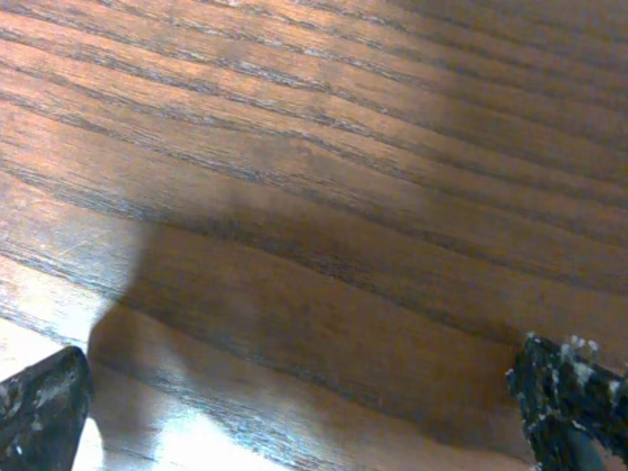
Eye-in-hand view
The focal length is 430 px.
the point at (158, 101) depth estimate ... 9.7 cm
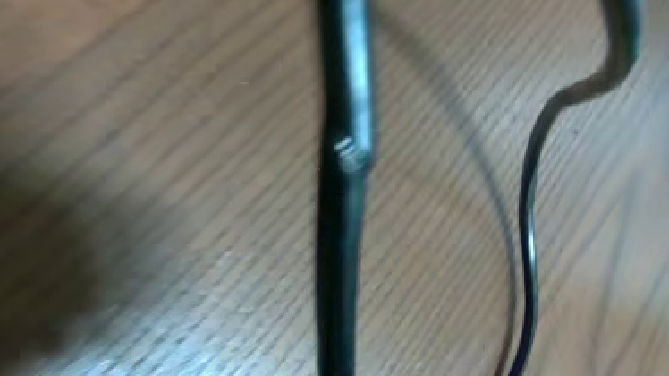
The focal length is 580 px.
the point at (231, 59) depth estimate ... 13.3 cm
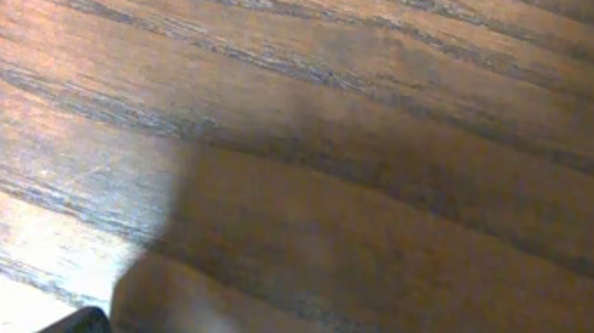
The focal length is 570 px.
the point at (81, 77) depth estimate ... 10.6 cm
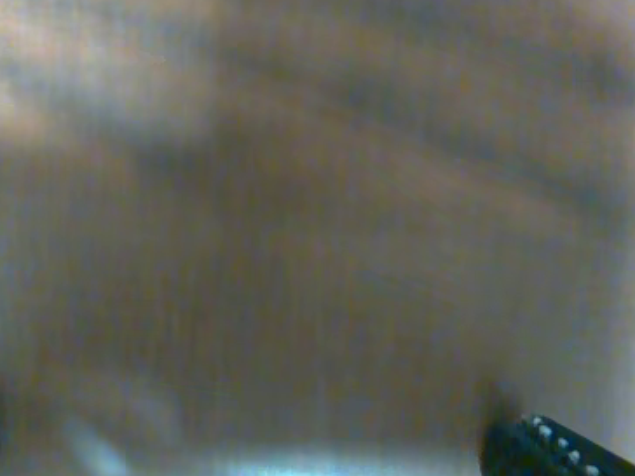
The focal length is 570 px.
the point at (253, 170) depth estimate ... 9.4 cm
